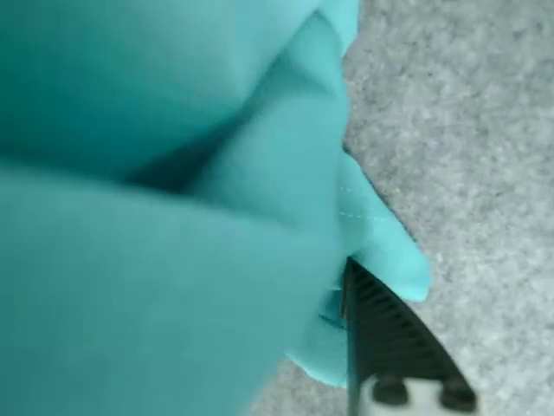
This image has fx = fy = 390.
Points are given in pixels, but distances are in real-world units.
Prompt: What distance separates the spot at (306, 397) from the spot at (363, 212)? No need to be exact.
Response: ~0.08 metres

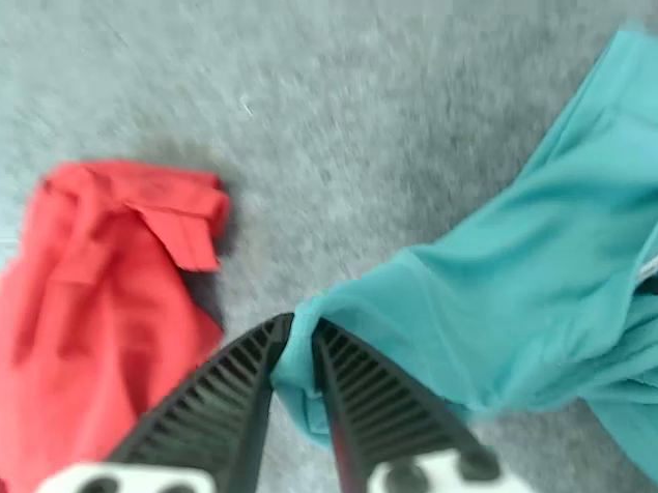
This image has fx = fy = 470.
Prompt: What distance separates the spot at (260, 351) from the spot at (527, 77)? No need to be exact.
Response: ~0.21 metres

